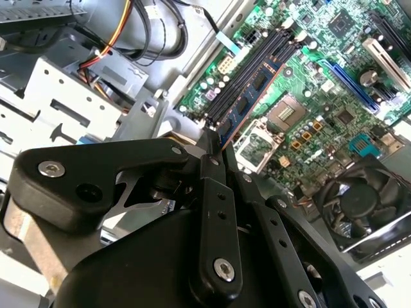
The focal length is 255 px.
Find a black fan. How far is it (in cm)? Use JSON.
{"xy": [363, 199], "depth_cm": 28.6}
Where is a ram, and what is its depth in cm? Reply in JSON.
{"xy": [252, 93], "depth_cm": 14.0}
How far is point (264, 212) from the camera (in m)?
0.10
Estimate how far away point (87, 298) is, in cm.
5.0
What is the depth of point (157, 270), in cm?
6.2
